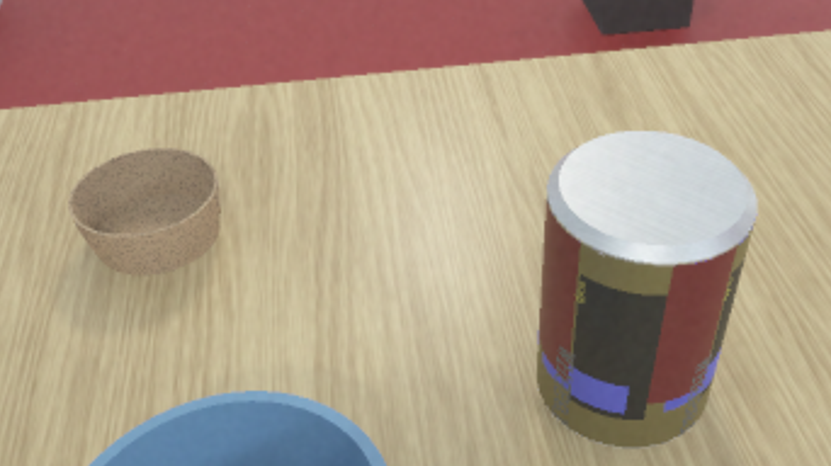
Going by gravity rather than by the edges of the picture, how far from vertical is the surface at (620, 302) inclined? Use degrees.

0 deg

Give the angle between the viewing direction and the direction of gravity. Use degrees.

49 deg

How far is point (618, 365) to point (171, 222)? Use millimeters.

260 mm

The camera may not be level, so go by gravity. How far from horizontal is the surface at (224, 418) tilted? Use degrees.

90 deg

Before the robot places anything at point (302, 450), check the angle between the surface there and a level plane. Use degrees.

89 deg

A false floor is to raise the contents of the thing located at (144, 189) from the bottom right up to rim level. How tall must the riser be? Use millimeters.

26 mm

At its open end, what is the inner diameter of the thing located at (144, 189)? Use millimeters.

68 mm

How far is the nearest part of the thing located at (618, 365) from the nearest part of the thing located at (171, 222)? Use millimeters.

176 mm

